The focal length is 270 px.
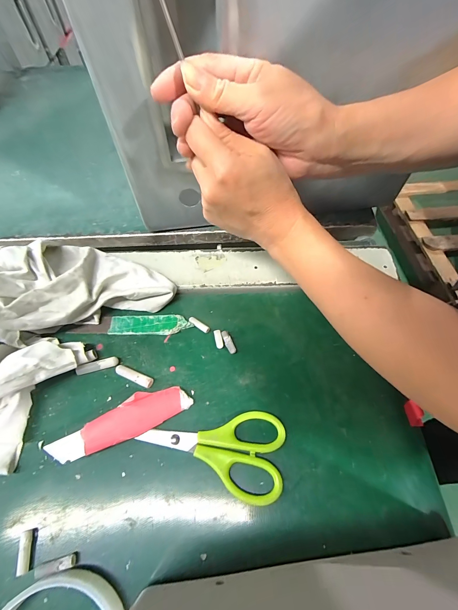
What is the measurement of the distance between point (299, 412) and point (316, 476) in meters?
0.04

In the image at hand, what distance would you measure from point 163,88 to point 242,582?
308mm

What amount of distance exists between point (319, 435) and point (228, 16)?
29.8 cm

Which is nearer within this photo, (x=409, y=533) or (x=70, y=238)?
(x=409, y=533)

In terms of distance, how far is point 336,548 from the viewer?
0.560 ft

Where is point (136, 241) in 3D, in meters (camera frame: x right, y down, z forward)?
(-0.114, -0.078, 0.335)

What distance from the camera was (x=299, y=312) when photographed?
26.0 cm

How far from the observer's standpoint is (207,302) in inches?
10.45

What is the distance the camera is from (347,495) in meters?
0.19

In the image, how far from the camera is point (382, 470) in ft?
0.63

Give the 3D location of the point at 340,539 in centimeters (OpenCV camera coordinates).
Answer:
(7.1, 15.0, 17.4)

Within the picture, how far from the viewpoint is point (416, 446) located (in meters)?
0.21

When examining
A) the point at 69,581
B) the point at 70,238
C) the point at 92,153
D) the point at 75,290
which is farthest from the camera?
the point at 92,153

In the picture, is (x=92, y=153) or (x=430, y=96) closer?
(x=430, y=96)

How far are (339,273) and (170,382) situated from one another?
0.16 metres

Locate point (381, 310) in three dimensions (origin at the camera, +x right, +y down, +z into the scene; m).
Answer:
(0.097, 0.003, 0.172)

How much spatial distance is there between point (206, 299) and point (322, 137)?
16.1cm

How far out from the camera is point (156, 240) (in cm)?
33.6

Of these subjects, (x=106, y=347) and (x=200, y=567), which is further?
(x=106, y=347)

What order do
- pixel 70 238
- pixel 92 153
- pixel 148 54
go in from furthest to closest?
pixel 92 153, pixel 70 238, pixel 148 54

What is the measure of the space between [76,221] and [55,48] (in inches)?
71.77

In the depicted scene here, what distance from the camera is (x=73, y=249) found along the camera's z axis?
279mm

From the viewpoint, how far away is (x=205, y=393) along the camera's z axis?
0.22 metres
